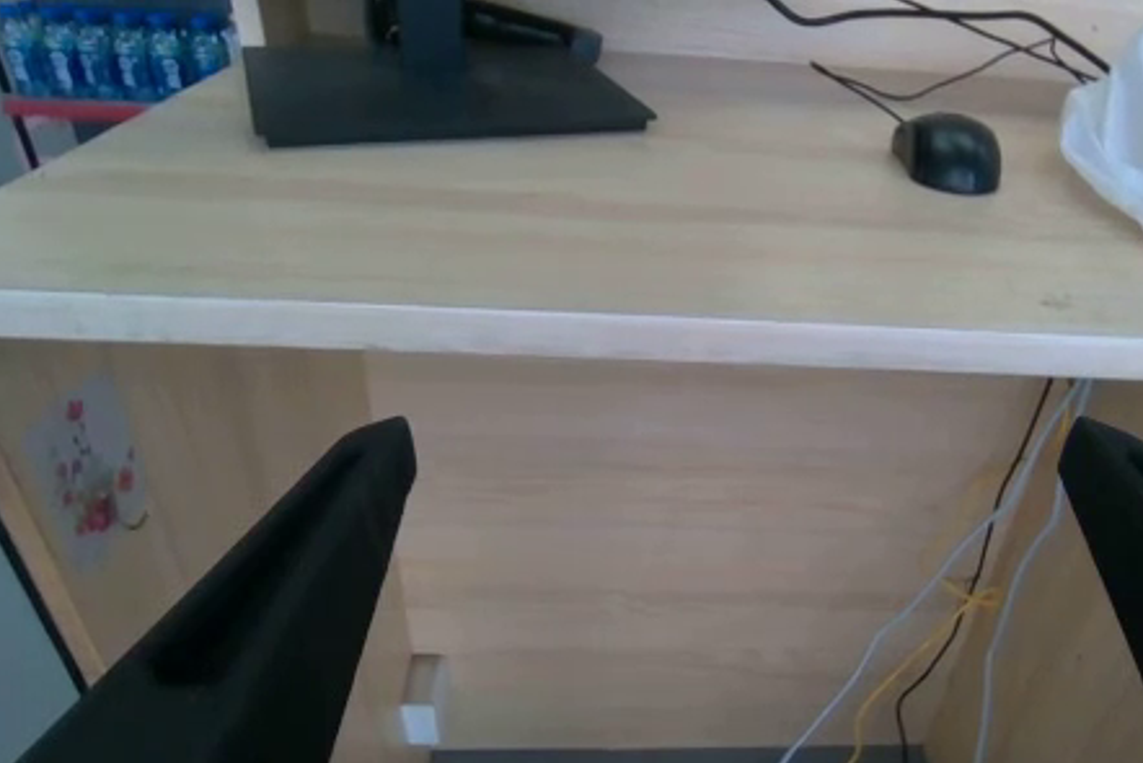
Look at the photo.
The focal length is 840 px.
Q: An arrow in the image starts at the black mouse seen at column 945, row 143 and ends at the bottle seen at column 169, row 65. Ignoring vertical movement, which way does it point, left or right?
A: left
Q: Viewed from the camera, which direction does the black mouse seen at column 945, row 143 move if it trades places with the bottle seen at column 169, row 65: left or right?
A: left
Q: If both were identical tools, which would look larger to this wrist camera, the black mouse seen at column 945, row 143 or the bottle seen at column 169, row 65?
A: the black mouse
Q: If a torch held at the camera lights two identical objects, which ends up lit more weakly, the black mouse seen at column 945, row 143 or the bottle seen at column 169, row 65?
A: the bottle
